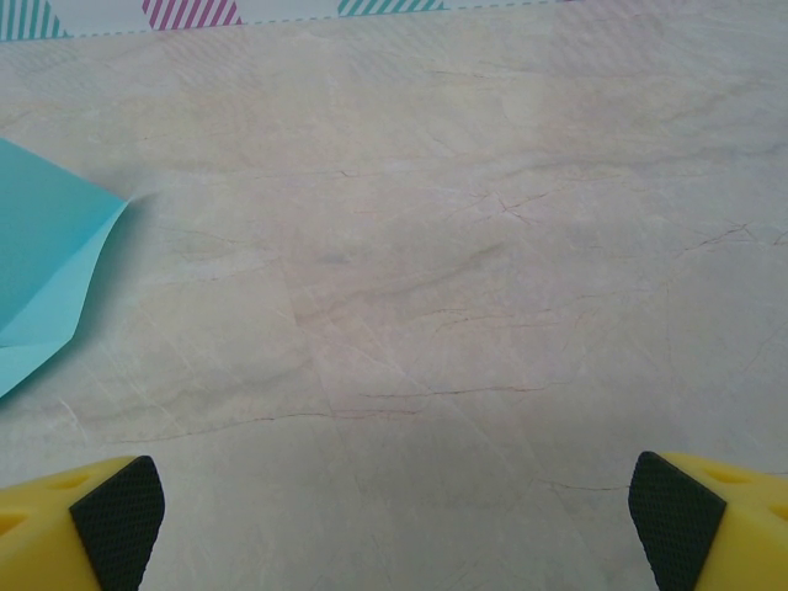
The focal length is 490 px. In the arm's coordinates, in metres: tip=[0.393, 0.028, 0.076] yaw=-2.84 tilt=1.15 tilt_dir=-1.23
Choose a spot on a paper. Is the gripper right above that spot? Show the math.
Paper: pixel (58, 218)
Where the gripper would land: (419, 554)
Offset right in the picture ≈ -0.168 m
Offset up in the picture ≈ 0.147 m
Picture right, in the arm's axes = (cos(yaw), sin(yaw)) = (cos(-2.84), sin(-2.84)) = (-0.955, -0.297)
Picture up, in the arm's axes = (-sin(yaw), cos(yaw)) = (0.297, -0.955)
Move = offset right × picture right + offset up × picture up = -0.168 × (-0.955, -0.297) + 0.147 × (0.297, -0.955) = (0.204, -0.090) m
New position = tip + move = (0.393, 0.028) + (0.204, -0.090) = (0.597, -0.062) m
Distance to move = √(0.204² + (-0.090)²) = 0.223 m
Lined up (within 0.02 m)? 0.223 ≥ 0.02, so no
